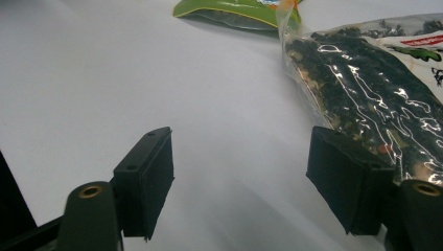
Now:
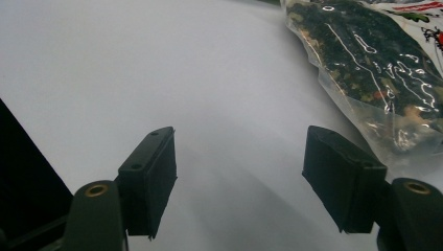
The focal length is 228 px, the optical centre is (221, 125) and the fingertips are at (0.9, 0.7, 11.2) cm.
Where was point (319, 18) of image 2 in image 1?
[318, 57]
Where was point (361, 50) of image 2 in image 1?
[363, 96]
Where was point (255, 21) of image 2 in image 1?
[255, 56]
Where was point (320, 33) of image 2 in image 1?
[319, 75]
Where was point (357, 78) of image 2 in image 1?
[360, 129]
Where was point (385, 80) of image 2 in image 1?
[390, 131]
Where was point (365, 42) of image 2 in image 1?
[368, 86]
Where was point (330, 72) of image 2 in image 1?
[330, 119]
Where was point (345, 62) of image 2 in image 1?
[346, 108]
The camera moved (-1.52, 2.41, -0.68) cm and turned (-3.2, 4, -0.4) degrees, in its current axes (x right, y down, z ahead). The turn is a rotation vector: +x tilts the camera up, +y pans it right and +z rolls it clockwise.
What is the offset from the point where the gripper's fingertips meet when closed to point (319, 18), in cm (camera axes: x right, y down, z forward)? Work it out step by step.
In image 1: (318, 57)
Lens distortion: small
With the camera's turn undone = (318, 57) rotated by (3.2, -4, 0.4) degrees = (302, 46)
Parallax in y = 46 − 18 = 28 px
Pixels from centre = 46 − 125 = -79 px
Depth = (focal length × move down − pixels from centre × move ahead) / parallax = (228 × 2.41 − (-79) × (-0.68)) / 28 = (549.48 − 53.72) / 28 = 495.76 / 28 = 17.7 cm
Right of the camera = (x − centre x) × depth / focal length = (319 − 221) × 17.7 / 228 = 7.6 cm
Down from the camera = (y − centre y) × depth / focal length = (18 − 125) × 17.7 / 228 = -8.3 cm
Offset = (right, down, depth) − fingertips = (7.6, -8.3, 17.7) − (0.9, 0.7, 11.2) = (6.7, -9.0, 6.5) cm
Between the fingers? no
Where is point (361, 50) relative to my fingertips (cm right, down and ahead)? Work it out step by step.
In image 1: (363, 96)
Lens distortion: small
With the camera's turn undone = (363, 96) rotated by (3.2, -4, 0.4) degrees = (343, 85)
Parallax in y = 85 − 50 = 35 px
Pixels from centre = 85 − 125 = -40 px
Depth = (focal length × move down − pixels from centre × move ahead) / parallax = (228 × 2.41 − (-40) × (-0.68)) / 35 = (549.48 − 27.2) / 35 = 522.28 / 35 = 14.9 cm
Right of the camera = (x − centre x) × depth / focal length = (361 − 221) × 14.9 / 228 = 9.1 cm
Down from the camera = (y − centre y) × depth / focal length = (50 − 125) × 14.9 / 228 = -4.9 cm
Offset = (right, down, depth) − fingertips = (9.1, -4.9, 14.9) − (0.9, 0.7, 11.2) = (8.2, -5.6, 3.7) cm
Between the fingers? no
